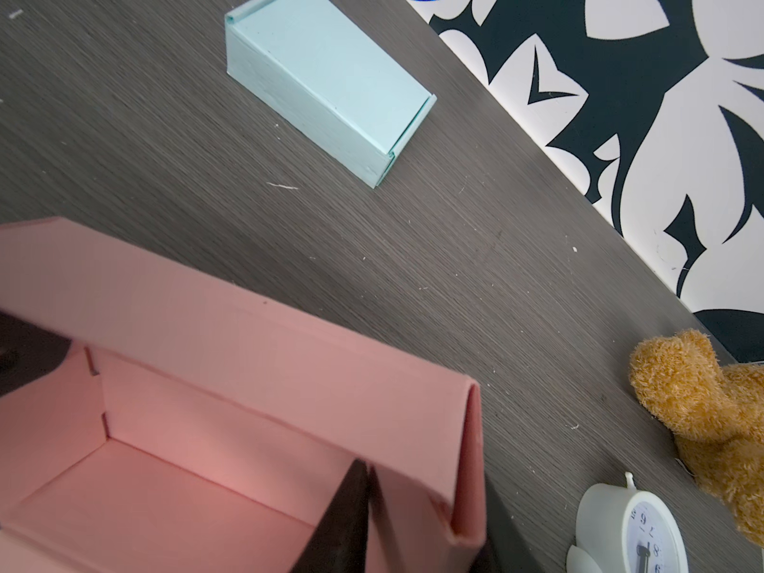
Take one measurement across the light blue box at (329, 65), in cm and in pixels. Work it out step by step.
True size ≈ 10.8 cm
Endpoints: (286, 119), (359, 28)
Size in pixels = √((359 − 286)² + (119 − 28)²) = 117 px
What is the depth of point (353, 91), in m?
0.271
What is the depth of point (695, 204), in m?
0.458
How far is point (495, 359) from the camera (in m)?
0.301
